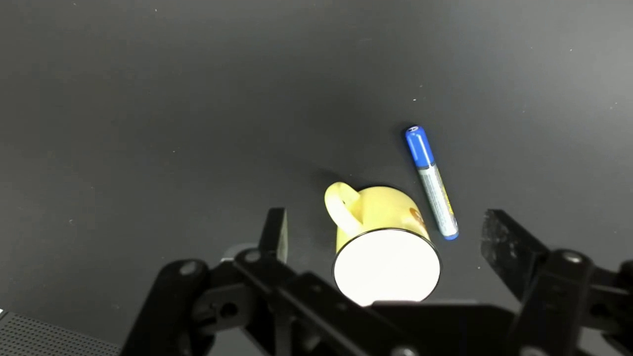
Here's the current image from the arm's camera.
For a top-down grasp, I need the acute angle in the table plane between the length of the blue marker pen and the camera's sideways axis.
65 deg.

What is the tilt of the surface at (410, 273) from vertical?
83 deg.

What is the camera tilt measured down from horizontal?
62 deg.

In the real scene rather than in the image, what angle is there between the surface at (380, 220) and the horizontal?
87 deg.

